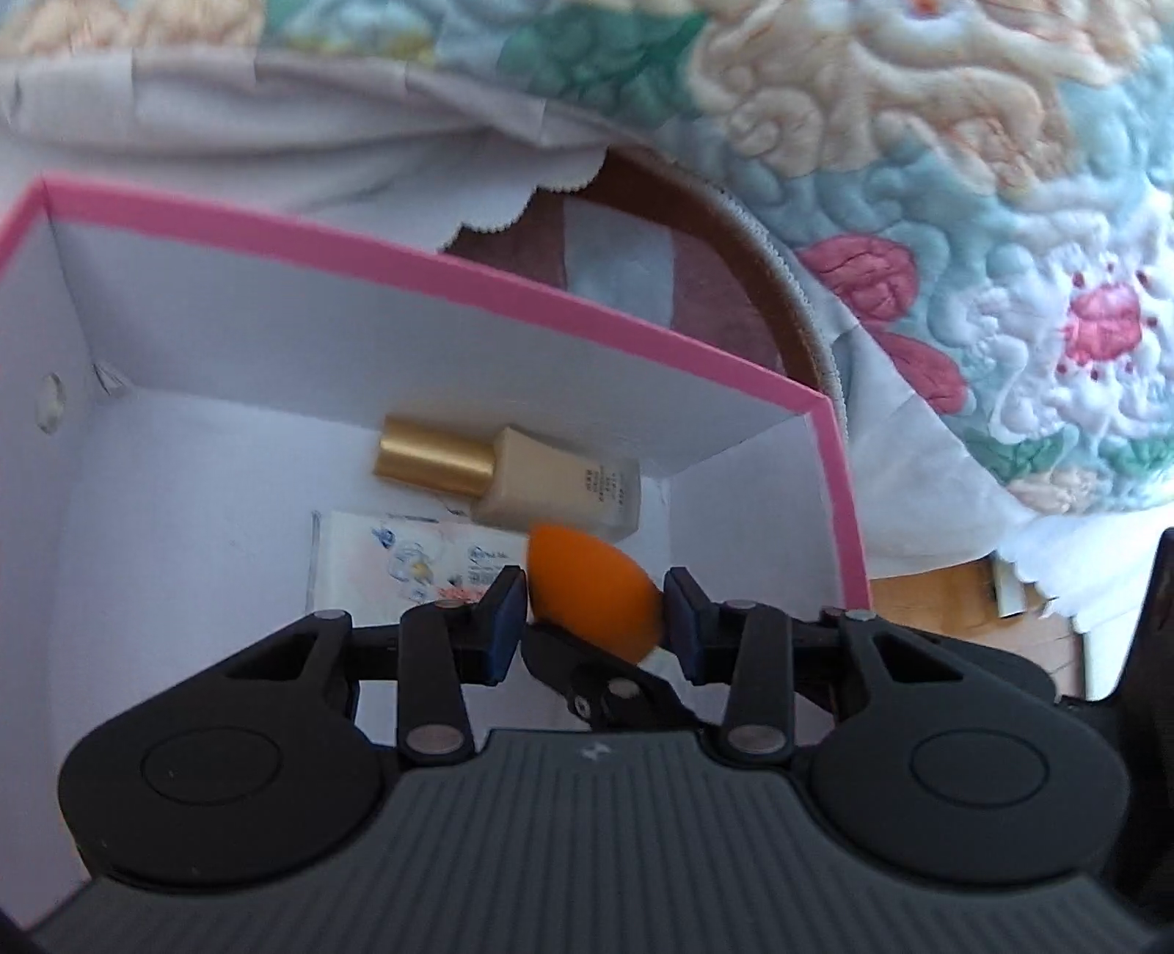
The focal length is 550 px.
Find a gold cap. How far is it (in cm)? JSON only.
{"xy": [417, 455], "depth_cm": 19.3}
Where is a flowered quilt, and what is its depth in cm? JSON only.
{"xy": [968, 166], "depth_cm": 11.3}
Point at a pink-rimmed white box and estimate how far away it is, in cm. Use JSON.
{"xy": [250, 346], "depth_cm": 14.7}
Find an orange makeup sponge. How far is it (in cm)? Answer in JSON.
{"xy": [588, 588], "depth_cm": 14.2}
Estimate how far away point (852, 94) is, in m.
0.111
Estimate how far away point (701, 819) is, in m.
0.048
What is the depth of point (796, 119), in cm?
12.7
